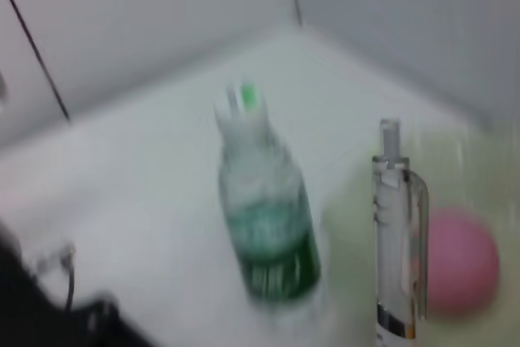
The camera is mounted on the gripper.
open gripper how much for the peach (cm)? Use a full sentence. To fit around the peach, the fingers should spread 5 cm.
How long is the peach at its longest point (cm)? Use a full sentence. Taking its longest dimension, the peach measures about 7 cm.
